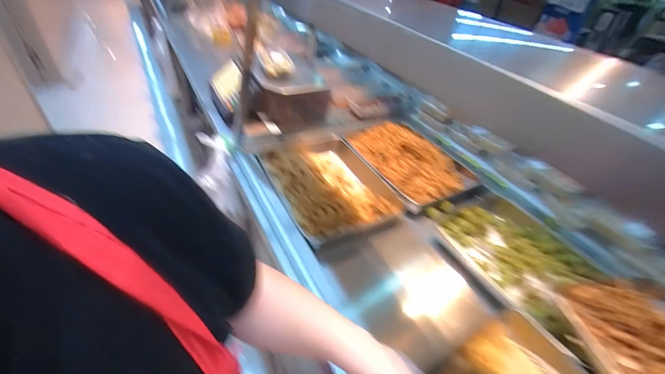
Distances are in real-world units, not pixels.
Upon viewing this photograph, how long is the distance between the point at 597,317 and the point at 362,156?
27.81 inches

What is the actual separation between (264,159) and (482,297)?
71.0 centimetres

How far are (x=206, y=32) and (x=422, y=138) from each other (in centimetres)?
144.7

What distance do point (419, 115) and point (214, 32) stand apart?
1.268 m

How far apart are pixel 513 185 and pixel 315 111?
74.4 centimetres

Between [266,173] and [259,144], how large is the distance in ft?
0.612

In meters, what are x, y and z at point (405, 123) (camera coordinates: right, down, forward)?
(0.292, -0.253, 1.218)

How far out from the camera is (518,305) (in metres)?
0.657

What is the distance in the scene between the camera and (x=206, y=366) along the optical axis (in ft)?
0.636

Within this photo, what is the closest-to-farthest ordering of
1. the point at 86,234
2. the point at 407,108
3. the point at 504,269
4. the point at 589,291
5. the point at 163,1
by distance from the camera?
the point at 86,234 → the point at 589,291 → the point at 504,269 → the point at 407,108 → the point at 163,1

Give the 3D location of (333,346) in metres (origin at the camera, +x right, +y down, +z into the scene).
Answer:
(0.001, 0.189, 0.360)

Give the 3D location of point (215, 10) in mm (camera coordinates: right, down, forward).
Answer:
(-636, -955, 1646)

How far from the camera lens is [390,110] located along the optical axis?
1.260m

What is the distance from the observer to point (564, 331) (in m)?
0.643

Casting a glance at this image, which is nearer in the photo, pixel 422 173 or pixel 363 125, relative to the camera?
pixel 422 173

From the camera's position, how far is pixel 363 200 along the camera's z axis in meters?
0.883

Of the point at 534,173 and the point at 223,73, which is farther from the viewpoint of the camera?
the point at 223,73

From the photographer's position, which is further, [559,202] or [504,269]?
[559,202]

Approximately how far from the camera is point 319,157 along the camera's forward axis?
1.059 m

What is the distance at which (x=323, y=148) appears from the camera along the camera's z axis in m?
1.066

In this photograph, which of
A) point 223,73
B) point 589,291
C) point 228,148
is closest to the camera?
point 589,291

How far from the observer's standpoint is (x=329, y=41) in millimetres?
1654

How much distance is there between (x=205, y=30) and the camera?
1764 mm
